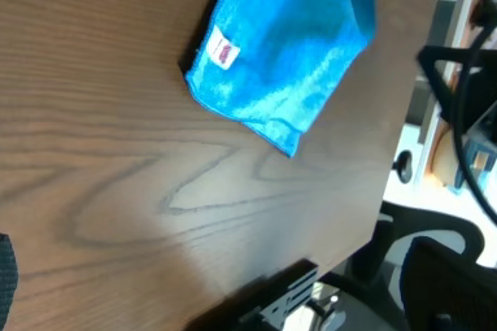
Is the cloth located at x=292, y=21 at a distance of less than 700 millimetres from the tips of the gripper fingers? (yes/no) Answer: Yes.
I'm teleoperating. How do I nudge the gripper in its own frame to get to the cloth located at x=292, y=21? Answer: 85 millimetres to the right / 31 millimetres down / 327 millimetres forward.
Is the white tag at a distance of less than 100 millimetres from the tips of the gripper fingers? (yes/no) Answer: No.
